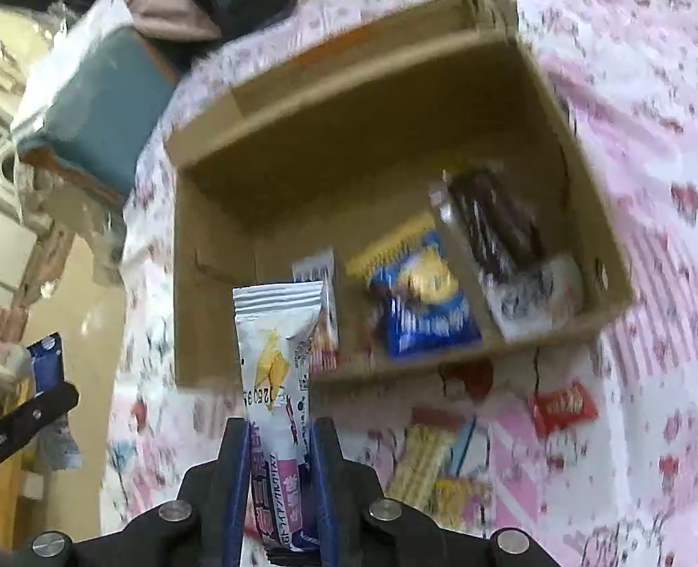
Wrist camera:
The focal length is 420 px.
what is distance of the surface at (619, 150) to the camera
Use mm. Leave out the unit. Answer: 288
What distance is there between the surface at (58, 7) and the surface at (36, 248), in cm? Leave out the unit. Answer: 197.9
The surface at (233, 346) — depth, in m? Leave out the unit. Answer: 0.325
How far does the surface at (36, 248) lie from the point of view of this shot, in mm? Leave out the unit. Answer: 2218
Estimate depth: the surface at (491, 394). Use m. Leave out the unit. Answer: 0.266
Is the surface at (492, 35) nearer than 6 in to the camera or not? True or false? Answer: false
